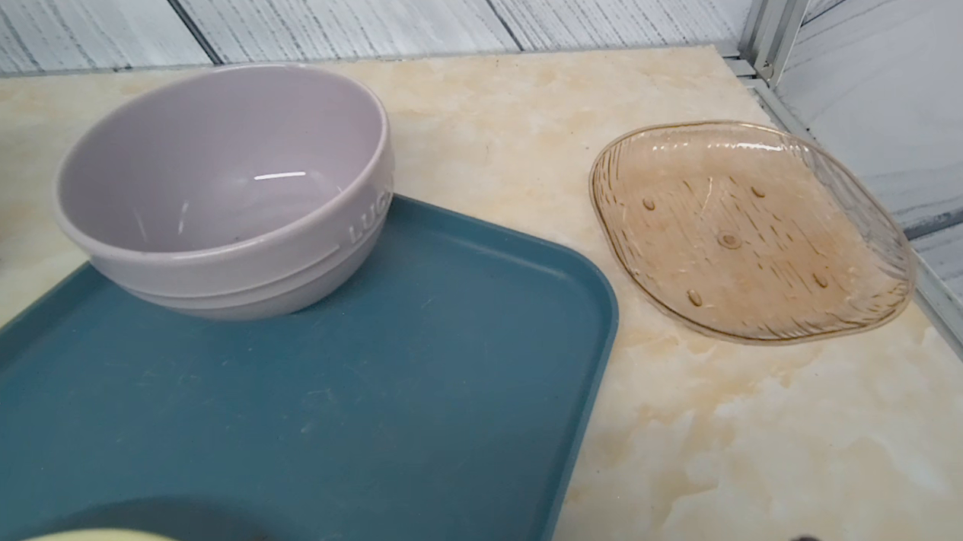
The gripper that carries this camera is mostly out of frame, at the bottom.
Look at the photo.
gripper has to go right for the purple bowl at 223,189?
No.
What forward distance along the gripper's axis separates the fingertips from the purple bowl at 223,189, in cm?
16.9
